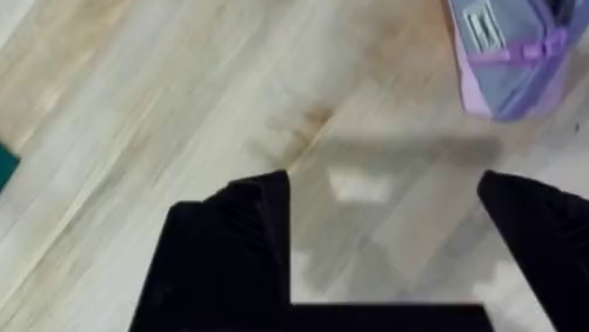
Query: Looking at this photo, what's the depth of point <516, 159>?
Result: 0.347m.
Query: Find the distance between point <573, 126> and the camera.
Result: 0.341m.
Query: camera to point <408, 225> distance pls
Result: 0.361m.
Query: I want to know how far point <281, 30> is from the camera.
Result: 0.386m.
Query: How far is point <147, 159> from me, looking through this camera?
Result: 0.406m.
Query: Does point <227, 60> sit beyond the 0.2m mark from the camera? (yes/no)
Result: Yes.
